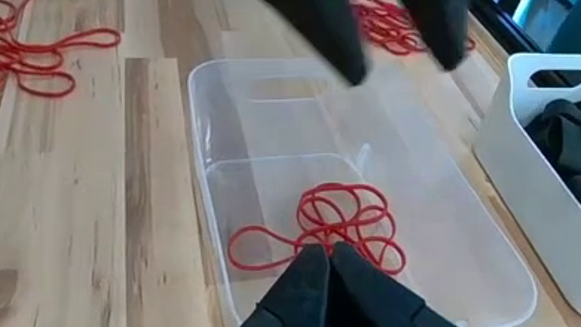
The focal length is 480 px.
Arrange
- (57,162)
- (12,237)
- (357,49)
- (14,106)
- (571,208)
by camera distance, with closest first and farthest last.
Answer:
1. (357,49)
2. (12,237)
3. (571,208)
4. (57,162)
5. (14,106)

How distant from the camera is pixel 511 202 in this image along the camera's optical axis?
1.185 ft

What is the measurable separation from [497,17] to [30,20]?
49.7cm

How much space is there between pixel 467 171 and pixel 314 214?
0.476 ft

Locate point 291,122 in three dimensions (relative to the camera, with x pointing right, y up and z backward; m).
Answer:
(0.001, 0.033, -0.396)

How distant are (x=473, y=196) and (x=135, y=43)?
0.32m

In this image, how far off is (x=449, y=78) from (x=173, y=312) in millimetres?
357

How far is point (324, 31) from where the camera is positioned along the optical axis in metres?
0.15

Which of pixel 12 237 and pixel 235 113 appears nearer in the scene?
pixel 12 237

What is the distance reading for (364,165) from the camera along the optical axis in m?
0.38

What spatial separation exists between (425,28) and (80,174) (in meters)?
0.25

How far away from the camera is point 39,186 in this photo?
308mm

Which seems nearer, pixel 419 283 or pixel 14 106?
pixel 419 283

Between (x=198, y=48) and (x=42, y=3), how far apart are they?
156mm

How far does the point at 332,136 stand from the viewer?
39.3 cm

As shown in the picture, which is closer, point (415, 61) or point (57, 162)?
point (57, 162)

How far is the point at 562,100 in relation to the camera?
39.0 cm

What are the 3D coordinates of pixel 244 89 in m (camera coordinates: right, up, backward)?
(-0.039, 0.063, -0.416)

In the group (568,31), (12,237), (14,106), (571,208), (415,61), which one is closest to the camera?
(12,237)

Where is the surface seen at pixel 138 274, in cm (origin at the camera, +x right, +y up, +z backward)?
(-8.8, -6.4, -27.7)

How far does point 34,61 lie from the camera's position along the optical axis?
39.4cm

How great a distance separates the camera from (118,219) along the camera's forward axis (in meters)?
0.30

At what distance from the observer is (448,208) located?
1.174ft
